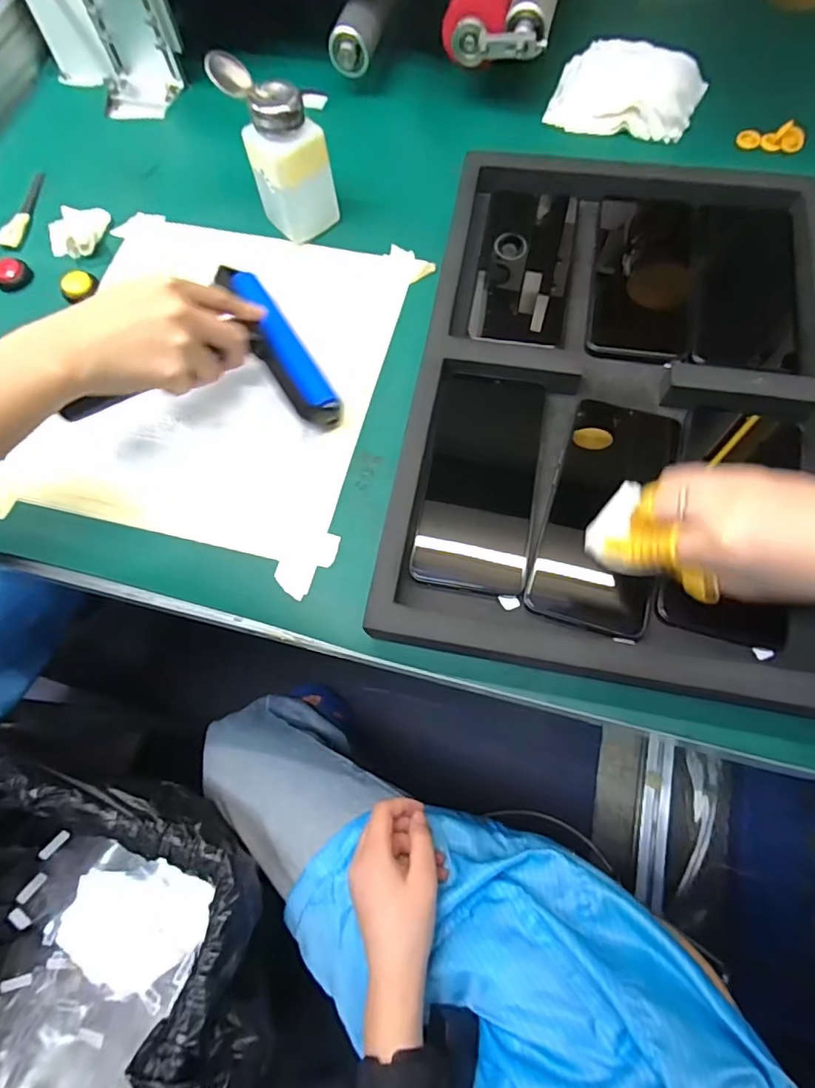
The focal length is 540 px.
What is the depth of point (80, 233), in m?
0.475
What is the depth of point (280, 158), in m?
0.411
